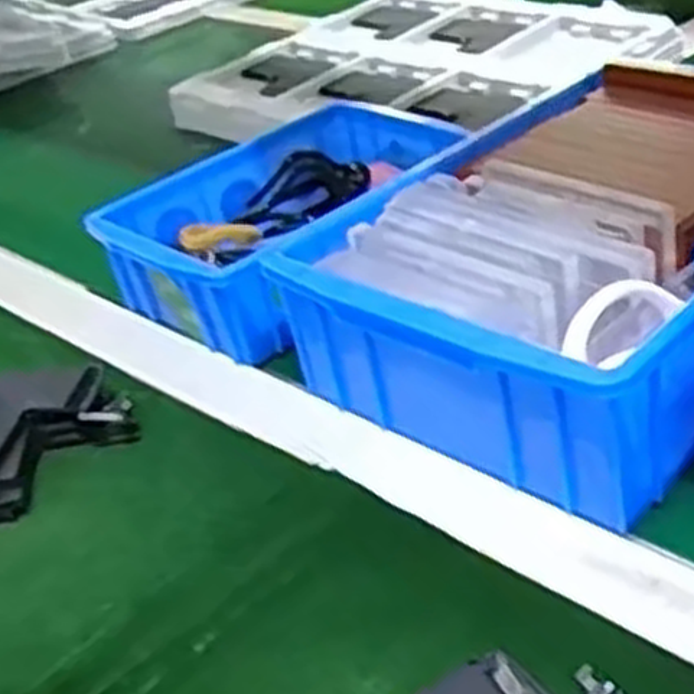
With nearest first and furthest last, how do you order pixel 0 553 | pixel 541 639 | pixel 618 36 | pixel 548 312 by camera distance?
pixel 541 639
pixel 548 312
pixel 0 553
pixel 618 36

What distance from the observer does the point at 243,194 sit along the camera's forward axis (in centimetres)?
70.7

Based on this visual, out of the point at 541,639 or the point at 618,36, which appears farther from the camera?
the point at 618,36

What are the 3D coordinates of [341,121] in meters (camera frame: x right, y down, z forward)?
(-0.002, -0.149, 0.737)

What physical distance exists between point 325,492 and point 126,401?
0.452 feet

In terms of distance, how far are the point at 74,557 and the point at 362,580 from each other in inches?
5.23

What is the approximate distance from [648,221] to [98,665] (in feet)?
0.955

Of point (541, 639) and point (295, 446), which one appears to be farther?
point (295, 446)

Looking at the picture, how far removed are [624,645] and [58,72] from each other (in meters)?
0.938

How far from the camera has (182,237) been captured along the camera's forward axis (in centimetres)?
66.1

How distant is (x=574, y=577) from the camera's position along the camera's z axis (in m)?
0.412

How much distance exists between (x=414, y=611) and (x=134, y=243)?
0.994 feet

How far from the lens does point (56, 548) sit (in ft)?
1.654

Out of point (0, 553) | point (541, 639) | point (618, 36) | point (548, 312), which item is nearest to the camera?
point (541, 639)

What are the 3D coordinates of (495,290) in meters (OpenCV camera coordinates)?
(0.065, -0.024, 0.474)

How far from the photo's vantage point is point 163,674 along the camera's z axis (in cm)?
42.5

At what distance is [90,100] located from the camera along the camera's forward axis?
1.172 m

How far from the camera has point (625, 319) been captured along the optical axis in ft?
1.525

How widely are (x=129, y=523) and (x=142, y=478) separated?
0.110 ft

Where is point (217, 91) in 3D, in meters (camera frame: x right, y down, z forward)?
(-0.104, -0.211, 0.931)

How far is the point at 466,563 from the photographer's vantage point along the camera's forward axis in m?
0.433

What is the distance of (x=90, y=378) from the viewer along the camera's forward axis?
58.5 cm
